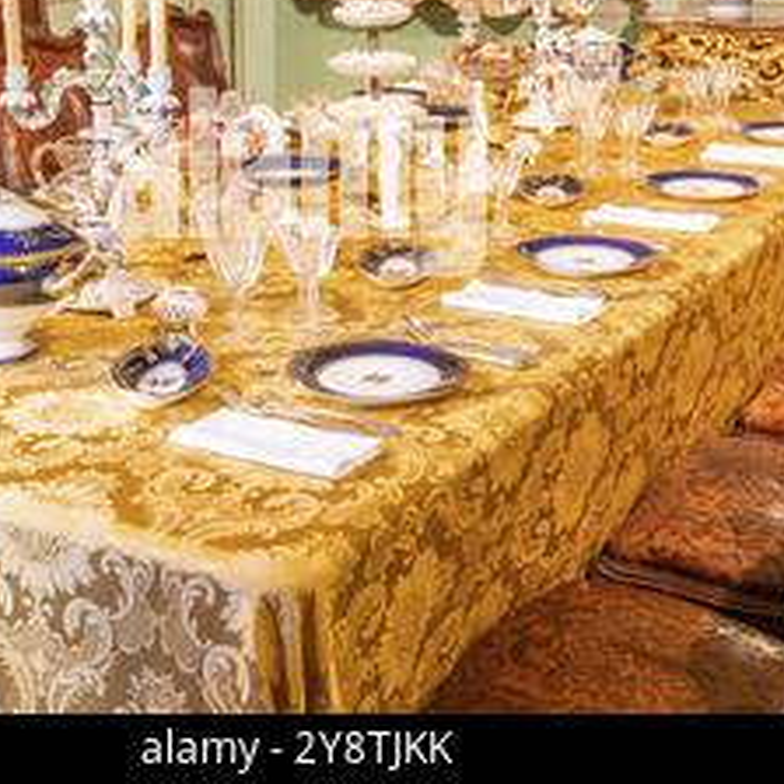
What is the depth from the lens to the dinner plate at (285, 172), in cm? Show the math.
Opposite edges: (242, 170), (339, 170)
Actual size across the view ≈ 15.3 cm
Apparent size = 339 - 242 = 97 px
Focal length ≈ 1560 px
Depth = focal length · actual size / apparent size = 1560 · 15.3 / 97 = 246.1 cm
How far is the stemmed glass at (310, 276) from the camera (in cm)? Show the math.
Opposite edges: (288, 212), (319, 333)
Actual size across the view ≈ 13.8 cm
Apparent size = √((319 - 288)² + (333 - 212)²) = 125 px
Depth = focal length · actual size / apparent size = 1560 · 13.8 / 125 = 172.2 cm
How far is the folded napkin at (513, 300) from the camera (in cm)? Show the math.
Opposite edges: (443, 293), (602, 313)
Actual size across the view ≈ 18.7 cm
Apparent size = √((602 - 443)² + (313 - 293)²) = 160 px
Depth = focal length · actual size / apparent size = 1560 · 18.7 / 160 = 182.3 cm
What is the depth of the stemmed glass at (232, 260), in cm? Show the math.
Opposite edges: (201, 194), (244, 331)
Actual size across the view ≈ 15.5 cm
Apparent size = √((244 - 201)² + (331 - 194)²) = 144 px
Depth = focal length · actual size / apparent size = 1560 · 15.5 / 144 = 167.9 cm
